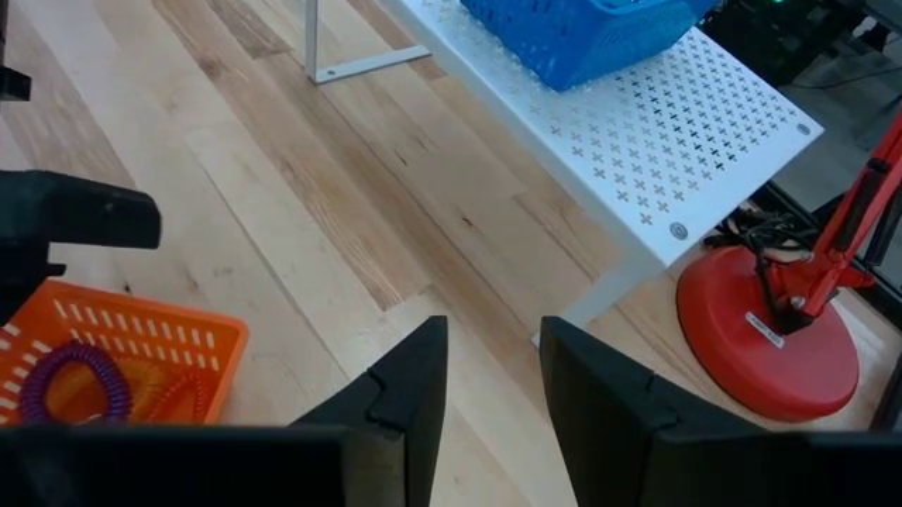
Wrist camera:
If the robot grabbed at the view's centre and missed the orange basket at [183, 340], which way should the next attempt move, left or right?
Left.
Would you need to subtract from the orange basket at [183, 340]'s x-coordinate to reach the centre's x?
No.
